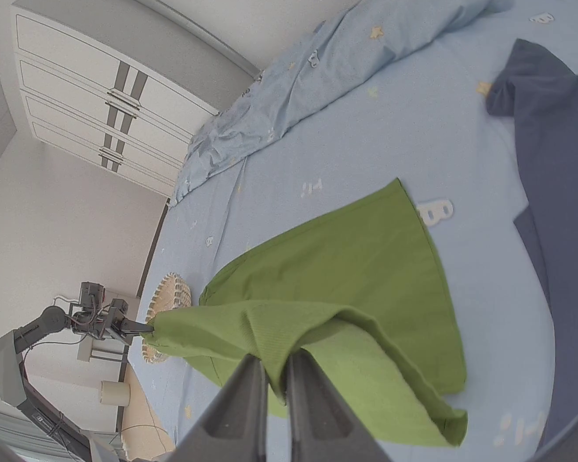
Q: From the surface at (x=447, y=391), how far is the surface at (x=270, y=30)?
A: about 1743 mm
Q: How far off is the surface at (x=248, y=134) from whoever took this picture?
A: about 683 mm
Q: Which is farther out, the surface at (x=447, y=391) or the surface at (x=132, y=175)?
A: the surface at (x=132, y=175)
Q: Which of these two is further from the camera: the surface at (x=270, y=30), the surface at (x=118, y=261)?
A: the surface at (x=118, y=261)
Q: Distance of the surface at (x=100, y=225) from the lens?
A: about 2238 mm
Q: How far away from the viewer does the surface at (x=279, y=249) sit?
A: about 418 mm
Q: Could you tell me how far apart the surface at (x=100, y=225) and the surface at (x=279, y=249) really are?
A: about 2914 mm
